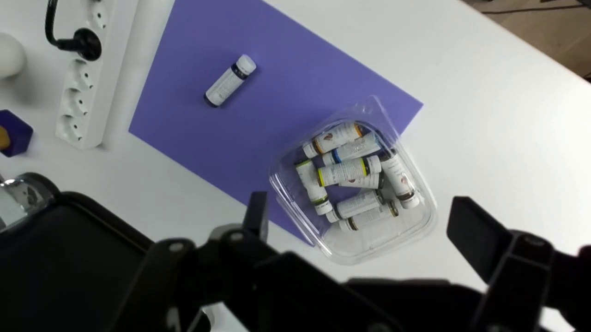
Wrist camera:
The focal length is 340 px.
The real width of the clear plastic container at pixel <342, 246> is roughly 18cm.
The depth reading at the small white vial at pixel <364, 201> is 44cm.
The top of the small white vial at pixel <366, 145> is 3cm above the table.
